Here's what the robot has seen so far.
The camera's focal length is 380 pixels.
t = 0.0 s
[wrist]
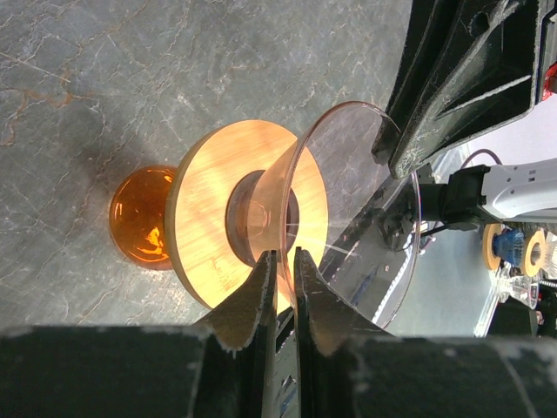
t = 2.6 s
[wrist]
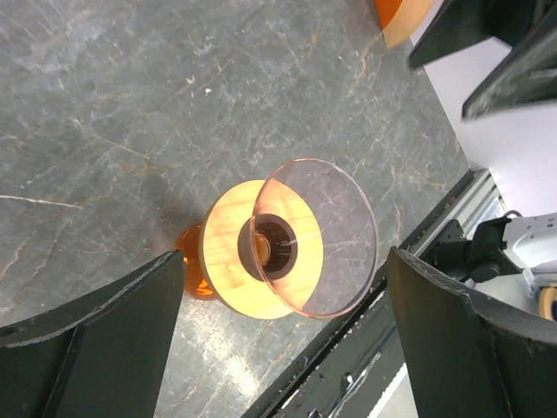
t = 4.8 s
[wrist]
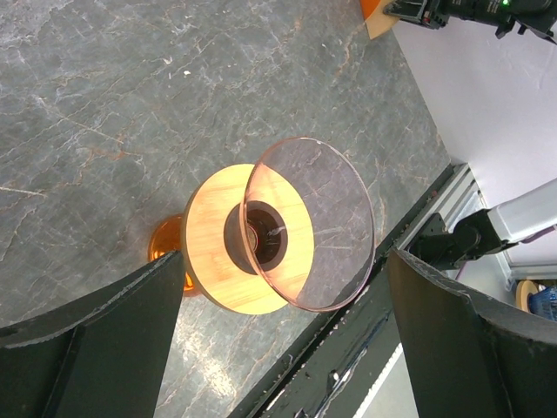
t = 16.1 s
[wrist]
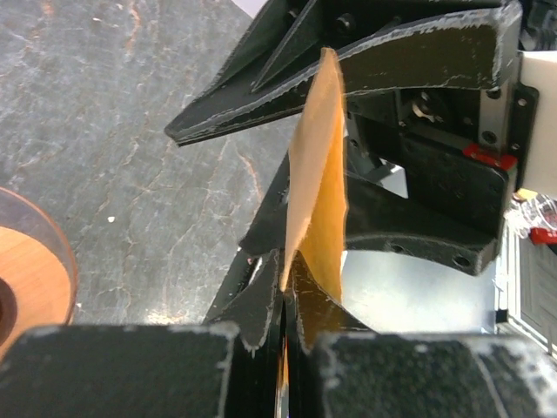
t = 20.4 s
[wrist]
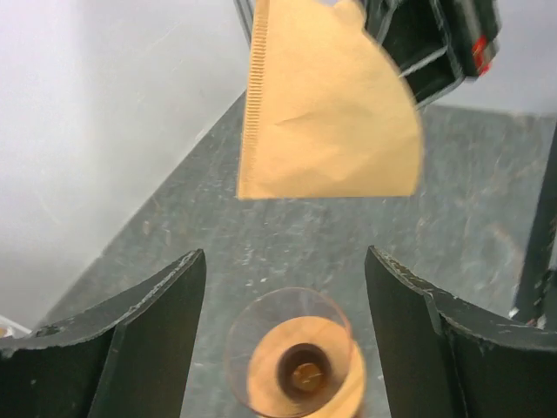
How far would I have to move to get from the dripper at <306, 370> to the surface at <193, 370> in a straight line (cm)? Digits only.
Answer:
24.6
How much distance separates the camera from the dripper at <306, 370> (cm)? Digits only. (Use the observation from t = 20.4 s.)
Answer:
38.1
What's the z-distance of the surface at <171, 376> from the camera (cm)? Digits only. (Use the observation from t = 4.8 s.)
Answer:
38.0
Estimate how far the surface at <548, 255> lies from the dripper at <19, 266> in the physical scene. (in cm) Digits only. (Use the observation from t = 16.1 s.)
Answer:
332.1
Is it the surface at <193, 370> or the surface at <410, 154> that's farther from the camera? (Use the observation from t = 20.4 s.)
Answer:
surface at <193, 370>
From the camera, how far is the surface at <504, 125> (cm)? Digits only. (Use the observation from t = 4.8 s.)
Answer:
76.2
